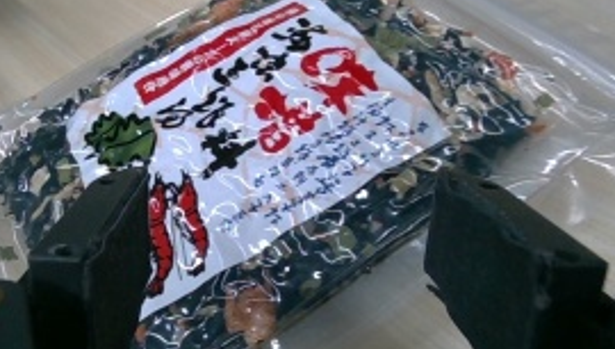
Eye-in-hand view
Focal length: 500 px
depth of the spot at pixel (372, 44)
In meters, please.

About 0.192 meters.

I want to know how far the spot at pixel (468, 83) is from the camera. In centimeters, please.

About 17.9 centimeters.

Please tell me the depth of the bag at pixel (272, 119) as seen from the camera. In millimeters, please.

About 179 millimeters.

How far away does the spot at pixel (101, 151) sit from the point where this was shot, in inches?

About 7.3 inches.

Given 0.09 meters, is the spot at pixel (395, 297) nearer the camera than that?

No.

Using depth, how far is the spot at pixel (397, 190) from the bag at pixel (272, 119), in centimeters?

About 5.1 centimeters.

